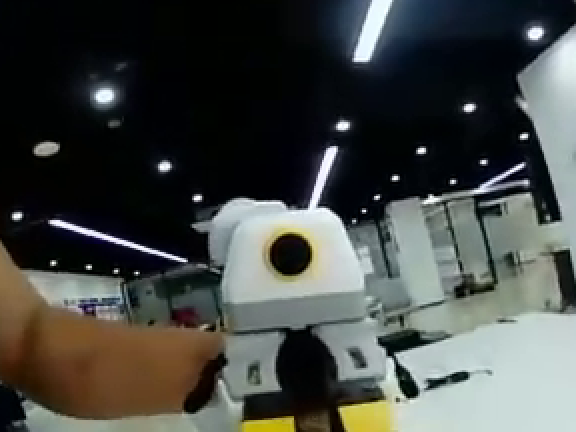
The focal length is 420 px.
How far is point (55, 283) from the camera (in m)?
5.016
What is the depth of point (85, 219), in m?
4.407
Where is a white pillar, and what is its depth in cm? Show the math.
Location: (415, 251)
Opposite edges: (401, 200), (426, 305)
Span in pixels = sqrt((426 - 401)^2 + (305 - 200)^2) = 108 px
True span: about 148.2 cm
Distance from the camera = focal length * true span / span in pixels = 420 * 148.2 / 108 = 576.3 cm
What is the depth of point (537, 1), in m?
2.318
